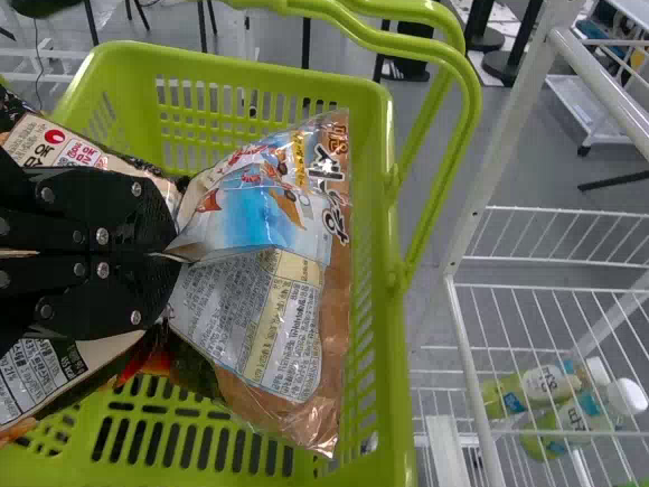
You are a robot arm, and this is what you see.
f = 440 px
Camera distance of the point at <393, 397>? [m] -> 0.251m.
Depth to the point at <564, 442>, please. [m] -> 0.574m.
Is the point at <389, 157> further back in the scene than the point at <553, 375>? (yes/no) -> No.
